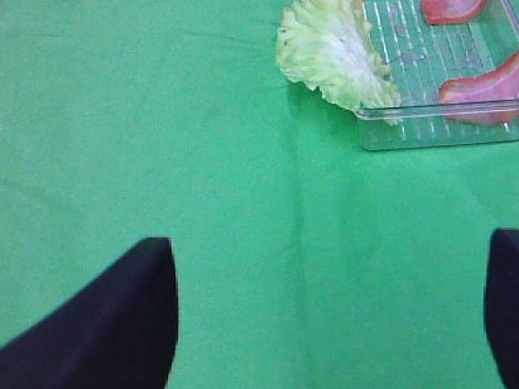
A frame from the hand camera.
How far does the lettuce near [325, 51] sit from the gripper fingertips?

32.4 centimeters.

